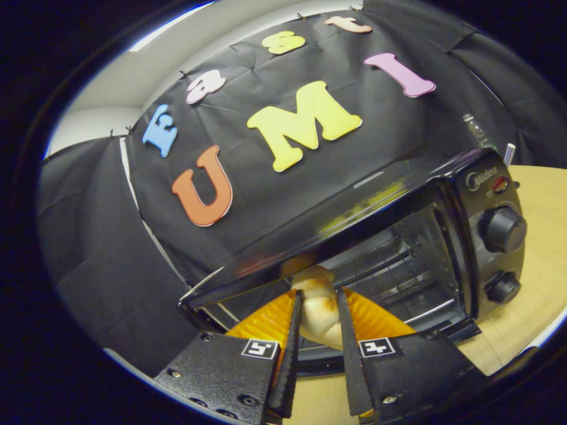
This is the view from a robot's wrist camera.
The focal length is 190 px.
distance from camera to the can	no can in this image
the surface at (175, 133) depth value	754 millimeters
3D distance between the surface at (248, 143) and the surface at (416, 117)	614 millimeters
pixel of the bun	(316, 298)
